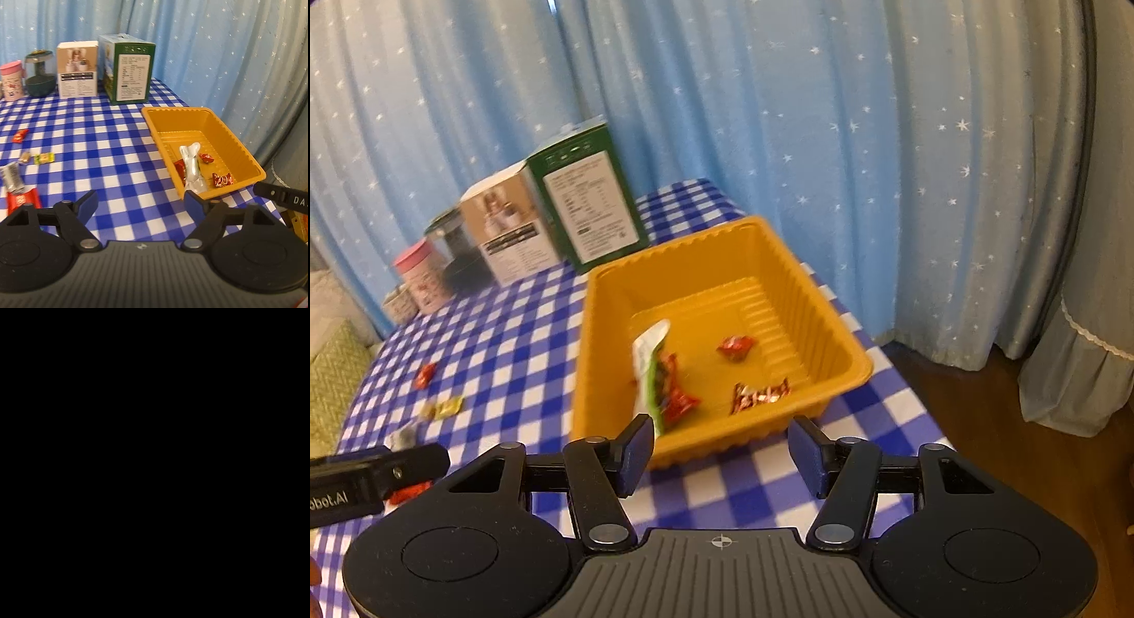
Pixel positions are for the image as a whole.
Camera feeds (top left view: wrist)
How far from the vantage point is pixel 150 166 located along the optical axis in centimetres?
38.0

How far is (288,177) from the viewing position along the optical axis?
946mm

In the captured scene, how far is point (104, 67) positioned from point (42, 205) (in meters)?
0.47

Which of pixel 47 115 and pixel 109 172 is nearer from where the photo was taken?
pixel 109 172

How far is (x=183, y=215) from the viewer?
0.31 m

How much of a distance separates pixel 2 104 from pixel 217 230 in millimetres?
727

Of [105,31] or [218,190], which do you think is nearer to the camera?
[218,190]

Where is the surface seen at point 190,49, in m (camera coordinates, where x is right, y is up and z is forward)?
(0.186, 0.504, 0.739)

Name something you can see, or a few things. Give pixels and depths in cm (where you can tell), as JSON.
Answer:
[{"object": "silver packet", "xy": [12, 176], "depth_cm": 25.8}, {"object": "orange tray", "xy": [229, 132], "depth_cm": 41.7}, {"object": "checked counter", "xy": [103, 132], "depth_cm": 42.6}, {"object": "small tan sweet", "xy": [25, 158], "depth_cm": 31.1}, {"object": "red sweet", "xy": [20, 135], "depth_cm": 33.9}, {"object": "red wrapper", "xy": [23, 201]}]

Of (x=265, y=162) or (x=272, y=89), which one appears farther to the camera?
(x=265, y=162)

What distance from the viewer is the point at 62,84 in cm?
49.5

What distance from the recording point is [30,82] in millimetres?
475

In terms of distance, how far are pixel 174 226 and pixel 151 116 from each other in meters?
0.27

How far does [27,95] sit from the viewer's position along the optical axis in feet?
1.68

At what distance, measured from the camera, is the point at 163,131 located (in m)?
0.47

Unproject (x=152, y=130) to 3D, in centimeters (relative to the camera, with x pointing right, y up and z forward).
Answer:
(-0.4, 5.0, 36.7)

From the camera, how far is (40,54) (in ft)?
1.42

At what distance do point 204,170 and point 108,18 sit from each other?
2.182 ft
